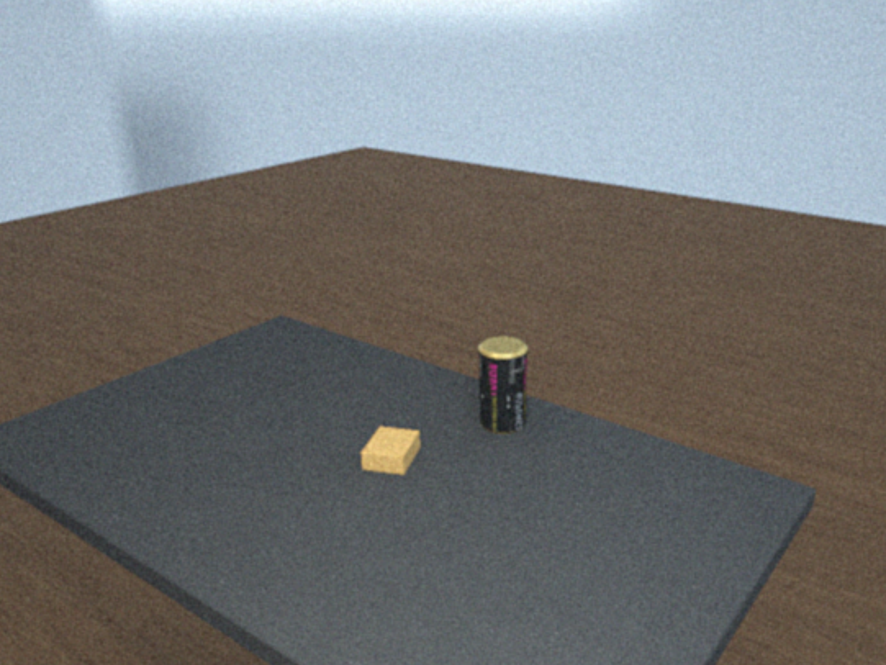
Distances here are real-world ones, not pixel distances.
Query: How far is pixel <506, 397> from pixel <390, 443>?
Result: Approx. 0.167 m.
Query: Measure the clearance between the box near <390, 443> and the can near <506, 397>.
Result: Approx. 0.096 m.
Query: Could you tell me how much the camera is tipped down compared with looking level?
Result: Approx. 23°.
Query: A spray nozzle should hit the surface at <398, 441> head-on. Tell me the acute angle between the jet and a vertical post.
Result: Approx. 1°.
